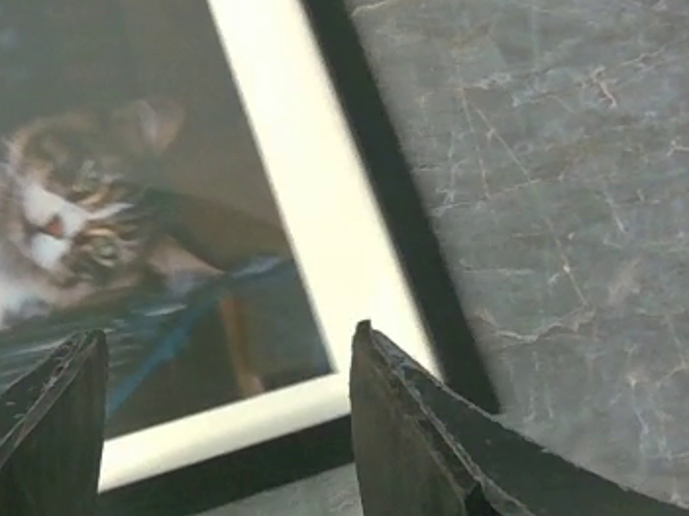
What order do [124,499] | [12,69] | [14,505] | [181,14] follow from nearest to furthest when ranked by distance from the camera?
[14,505] → [124,499] → [12,69] → [181,14]

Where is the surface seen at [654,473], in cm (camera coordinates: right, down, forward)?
(13.8, 9.7, 40.3)

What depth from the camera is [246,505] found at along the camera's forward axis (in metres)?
0.393

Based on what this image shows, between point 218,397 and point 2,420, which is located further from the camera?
point 218,397

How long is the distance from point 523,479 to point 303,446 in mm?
317

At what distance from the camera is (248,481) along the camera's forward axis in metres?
0.392

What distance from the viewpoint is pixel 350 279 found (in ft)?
1.354

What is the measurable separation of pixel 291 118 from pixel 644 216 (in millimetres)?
179

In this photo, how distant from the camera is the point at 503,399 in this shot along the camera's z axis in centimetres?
40.9

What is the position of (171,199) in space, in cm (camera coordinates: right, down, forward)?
(-8.4, -2.9, 40.5)

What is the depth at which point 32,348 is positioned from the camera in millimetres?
369

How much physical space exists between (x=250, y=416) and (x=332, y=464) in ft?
0.149

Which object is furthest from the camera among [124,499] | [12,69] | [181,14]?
[181,14]

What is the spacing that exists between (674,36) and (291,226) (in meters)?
0.222

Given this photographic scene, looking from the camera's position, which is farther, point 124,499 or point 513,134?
point 513,134

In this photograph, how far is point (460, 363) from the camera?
40.8cm

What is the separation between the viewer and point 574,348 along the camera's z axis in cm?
41.6

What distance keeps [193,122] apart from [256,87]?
3.8 cm

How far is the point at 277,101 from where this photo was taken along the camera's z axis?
1.415ft

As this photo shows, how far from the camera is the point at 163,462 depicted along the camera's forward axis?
37.7 cm

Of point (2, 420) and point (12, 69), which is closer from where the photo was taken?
point (2, 420)

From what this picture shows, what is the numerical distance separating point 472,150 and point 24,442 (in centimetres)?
37.2

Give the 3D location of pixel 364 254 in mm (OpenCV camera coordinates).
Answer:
(8, -2, 417)
